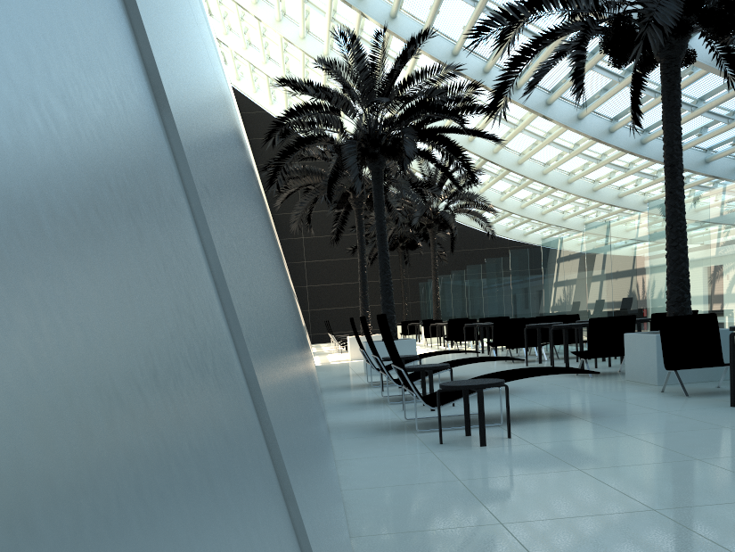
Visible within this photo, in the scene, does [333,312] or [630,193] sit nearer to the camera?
[630,193]

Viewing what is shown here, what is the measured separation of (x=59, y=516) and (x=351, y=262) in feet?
132

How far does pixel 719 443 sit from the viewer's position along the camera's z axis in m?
5.71

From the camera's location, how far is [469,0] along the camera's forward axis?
63.7 ft

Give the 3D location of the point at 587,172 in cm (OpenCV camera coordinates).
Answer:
(725, -332, 2678)

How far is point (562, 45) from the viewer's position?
1188 centimetres

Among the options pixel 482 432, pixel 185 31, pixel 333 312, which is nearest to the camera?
pixel 185 31

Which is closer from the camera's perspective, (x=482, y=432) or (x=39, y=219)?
(x=39, y=219)

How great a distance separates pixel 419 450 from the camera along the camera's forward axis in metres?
6.31

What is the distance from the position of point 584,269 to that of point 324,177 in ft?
22.6

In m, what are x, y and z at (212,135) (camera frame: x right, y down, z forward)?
(-0.51, -0.45, 2.68)

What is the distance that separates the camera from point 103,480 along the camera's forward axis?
0.42 m

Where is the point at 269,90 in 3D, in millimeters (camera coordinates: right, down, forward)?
(-4558, -8415, 37968)

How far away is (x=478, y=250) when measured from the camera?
41.2 meters

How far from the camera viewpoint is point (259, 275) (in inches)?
116

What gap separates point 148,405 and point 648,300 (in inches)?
567

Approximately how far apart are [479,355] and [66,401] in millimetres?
19223

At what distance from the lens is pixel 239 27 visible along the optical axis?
31.8 m

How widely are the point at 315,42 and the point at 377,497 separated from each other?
25.3 metres

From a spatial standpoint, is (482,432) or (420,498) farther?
(482,432)

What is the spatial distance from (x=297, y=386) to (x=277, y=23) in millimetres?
26681

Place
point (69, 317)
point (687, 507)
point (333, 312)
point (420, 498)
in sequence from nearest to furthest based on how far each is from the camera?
1. point (69, 317)
2. point (687, 507)
3. point (420, 498)
4. point (333, 312)

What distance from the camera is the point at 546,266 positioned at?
18489mm
